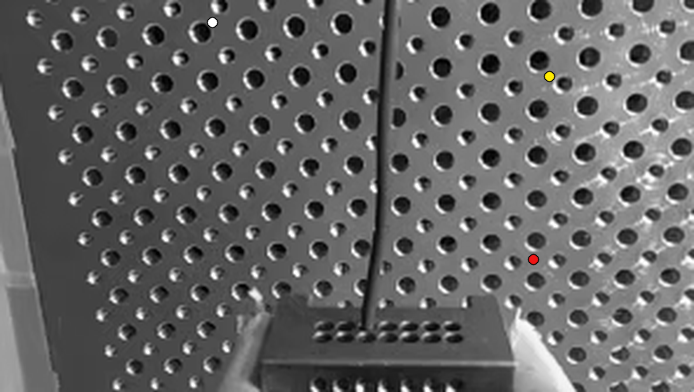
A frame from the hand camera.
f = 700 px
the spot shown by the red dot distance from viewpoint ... 321 mm
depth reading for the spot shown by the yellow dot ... 296 mm
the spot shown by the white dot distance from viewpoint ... 303 mm
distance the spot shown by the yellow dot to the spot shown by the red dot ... 83 mm
